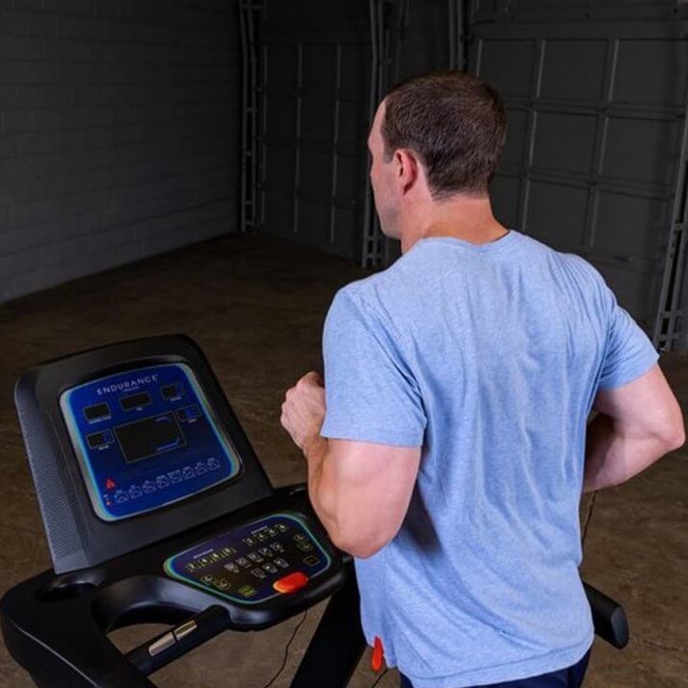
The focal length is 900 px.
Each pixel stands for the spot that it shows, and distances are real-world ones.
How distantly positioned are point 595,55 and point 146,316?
3.66 meters

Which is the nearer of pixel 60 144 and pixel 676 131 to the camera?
pixel 676 131

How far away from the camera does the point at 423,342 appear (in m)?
1.12

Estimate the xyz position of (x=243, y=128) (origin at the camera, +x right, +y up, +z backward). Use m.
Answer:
(-1.03, 2.21, -9.26)

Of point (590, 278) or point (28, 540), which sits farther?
point (28, 540)

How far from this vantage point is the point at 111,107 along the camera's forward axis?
7591mm

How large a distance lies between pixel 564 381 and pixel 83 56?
6.81 metres

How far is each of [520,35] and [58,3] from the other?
3508mm

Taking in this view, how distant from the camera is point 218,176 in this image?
9284 mm

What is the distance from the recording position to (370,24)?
25.6ft

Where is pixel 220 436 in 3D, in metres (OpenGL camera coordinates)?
(-0.21, -0.16, -1.55)

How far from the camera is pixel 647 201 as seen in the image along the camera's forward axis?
20.1 ft

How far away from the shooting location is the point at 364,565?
1368 millimetres

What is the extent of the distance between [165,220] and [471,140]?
25.1 ft

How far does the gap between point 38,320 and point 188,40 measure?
3534mm

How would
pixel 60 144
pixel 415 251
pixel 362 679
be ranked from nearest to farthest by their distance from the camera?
pixel 415 251 → pixel 362 679 → pixel 60 144

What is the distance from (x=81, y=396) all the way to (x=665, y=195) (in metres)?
5.36

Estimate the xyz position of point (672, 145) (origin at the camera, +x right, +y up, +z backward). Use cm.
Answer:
(215, 130, -593)

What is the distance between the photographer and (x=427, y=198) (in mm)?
1240

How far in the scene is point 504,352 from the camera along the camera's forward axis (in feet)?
3.86

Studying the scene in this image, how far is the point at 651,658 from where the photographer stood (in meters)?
2.90

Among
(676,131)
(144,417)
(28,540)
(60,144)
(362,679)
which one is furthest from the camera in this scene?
(60,144)

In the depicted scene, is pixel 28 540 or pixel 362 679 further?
pixel 28 540
